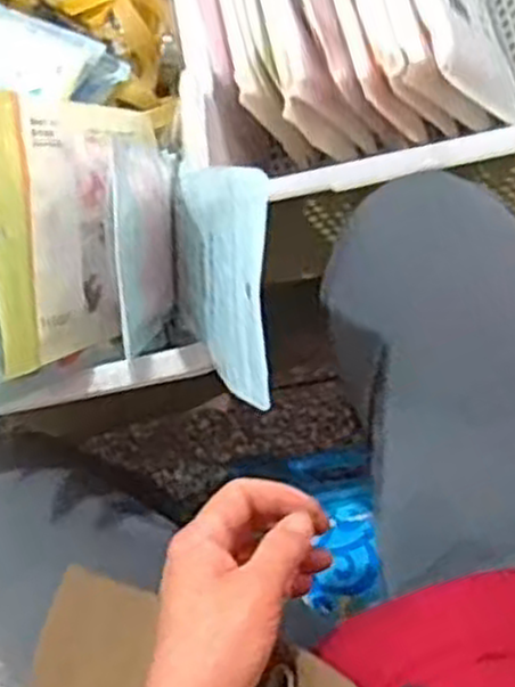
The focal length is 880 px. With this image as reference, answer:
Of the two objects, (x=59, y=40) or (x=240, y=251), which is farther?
(x=59, y=40)

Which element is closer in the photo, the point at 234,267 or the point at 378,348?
the point at 234,267

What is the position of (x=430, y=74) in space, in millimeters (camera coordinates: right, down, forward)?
(112, -175, 560)

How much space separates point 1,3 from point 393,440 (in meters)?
0.437

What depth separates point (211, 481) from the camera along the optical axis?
1.114 meters

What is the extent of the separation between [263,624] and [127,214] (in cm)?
21.2

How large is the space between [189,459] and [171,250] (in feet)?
1.964

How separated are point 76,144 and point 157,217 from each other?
6.3 cm

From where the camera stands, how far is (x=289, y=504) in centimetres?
48.5

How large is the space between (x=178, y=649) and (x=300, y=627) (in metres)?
0.239

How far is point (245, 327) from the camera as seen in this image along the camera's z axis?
1.434 ft

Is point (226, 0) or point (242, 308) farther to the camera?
point (226, 0)

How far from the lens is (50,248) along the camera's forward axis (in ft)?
1.541

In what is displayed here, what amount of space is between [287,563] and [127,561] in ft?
0.646

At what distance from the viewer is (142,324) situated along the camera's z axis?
1.589ft

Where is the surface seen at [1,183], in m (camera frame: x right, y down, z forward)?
(-0.127, -0.079, 0.433)

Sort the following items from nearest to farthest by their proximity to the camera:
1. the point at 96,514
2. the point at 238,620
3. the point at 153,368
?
the point at 238,620 → the point at 153,368 → the point at 96,514

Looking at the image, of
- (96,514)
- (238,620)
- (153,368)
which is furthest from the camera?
(96,514)

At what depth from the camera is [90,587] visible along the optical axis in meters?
0.579

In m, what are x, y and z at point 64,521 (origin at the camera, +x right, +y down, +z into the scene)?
(-0.135, 0.123, 0.630)

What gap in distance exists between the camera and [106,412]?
1.100 metres

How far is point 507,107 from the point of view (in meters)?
0.681

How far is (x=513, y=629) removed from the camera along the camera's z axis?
16.70 inches
